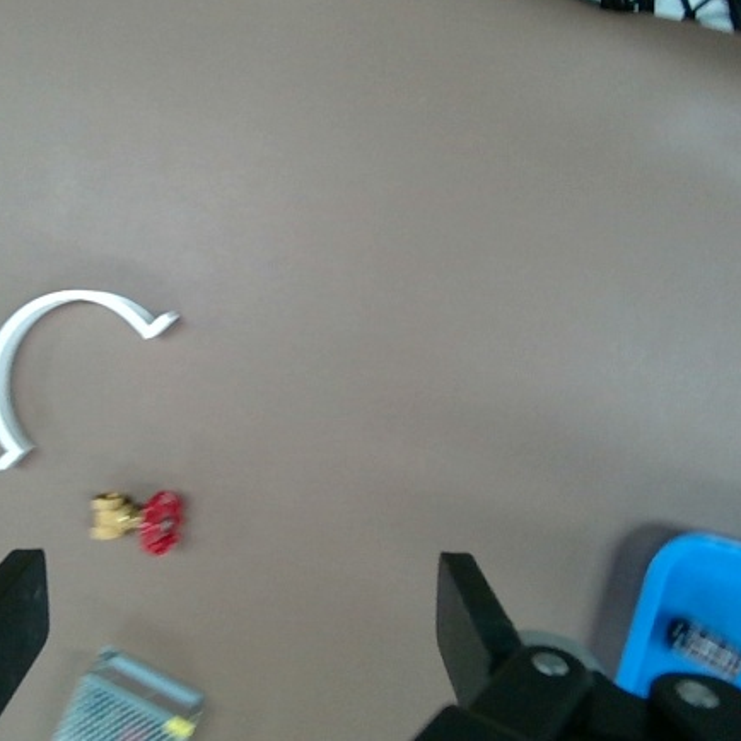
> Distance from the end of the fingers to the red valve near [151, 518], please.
38.7 cm in a straight line.
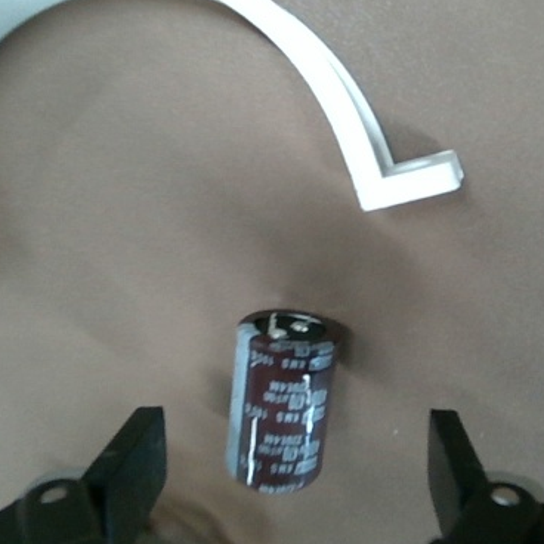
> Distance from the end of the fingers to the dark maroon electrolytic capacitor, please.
1.7 cm in a straight line.
